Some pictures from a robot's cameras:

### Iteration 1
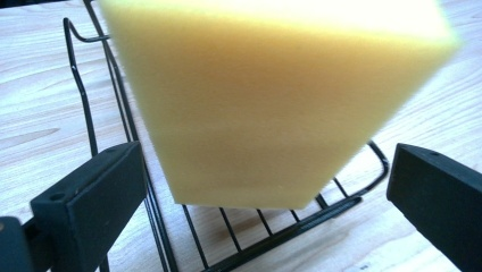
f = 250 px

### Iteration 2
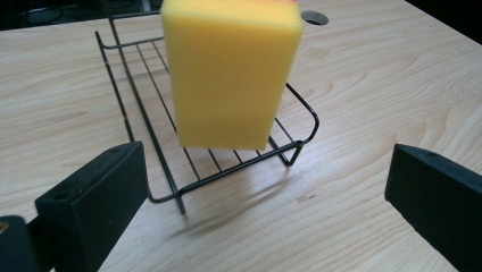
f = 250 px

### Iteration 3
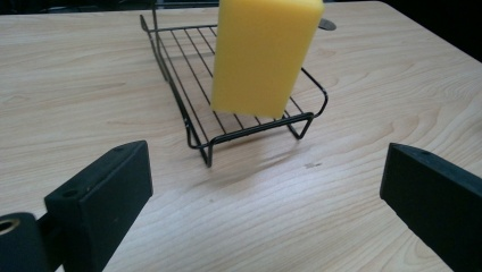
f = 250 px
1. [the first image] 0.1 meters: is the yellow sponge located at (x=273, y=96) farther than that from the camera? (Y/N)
N.
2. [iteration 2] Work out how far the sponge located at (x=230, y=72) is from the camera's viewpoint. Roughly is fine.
0.14 meters.
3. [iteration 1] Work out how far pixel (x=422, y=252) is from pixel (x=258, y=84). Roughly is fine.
0.18 meters.
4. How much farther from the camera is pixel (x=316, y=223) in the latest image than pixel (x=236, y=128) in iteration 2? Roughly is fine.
0.04 meters.
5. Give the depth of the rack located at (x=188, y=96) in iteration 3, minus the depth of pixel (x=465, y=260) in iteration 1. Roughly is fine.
0.23 meters.
